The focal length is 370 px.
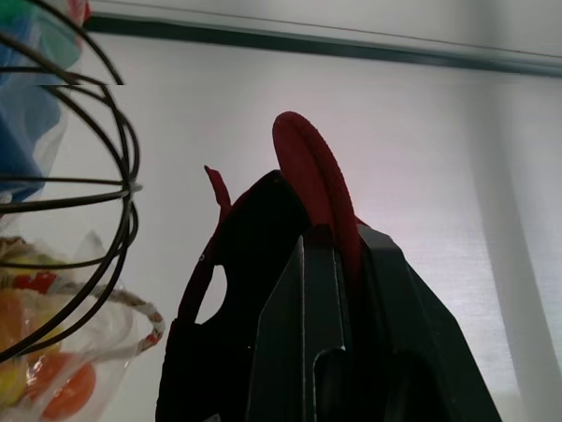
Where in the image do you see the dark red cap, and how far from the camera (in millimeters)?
(308, 160), 92 millimeters

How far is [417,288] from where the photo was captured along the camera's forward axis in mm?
69

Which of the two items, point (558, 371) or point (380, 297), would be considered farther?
point (558, 371)

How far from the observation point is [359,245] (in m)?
0.077

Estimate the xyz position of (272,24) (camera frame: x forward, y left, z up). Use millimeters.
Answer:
(834, 19, 425)

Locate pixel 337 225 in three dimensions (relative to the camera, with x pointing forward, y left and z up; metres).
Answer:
(0.079, -0.012, -0.003)

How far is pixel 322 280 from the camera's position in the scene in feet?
0.228

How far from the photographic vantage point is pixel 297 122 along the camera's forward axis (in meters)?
0.094

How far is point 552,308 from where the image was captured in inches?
27.65

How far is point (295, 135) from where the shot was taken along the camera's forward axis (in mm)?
94

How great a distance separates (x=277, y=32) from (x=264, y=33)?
1.18 inches

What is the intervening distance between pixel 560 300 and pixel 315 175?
836 millimetres

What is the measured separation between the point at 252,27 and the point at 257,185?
0.805 meters

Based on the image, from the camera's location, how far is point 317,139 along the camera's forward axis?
0.294 ft

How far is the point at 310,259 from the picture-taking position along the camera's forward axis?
0.074m

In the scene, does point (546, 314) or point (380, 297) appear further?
point (546, 314)

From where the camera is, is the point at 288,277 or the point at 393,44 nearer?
the point at 288,277

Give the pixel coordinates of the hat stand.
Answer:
(84, 198)
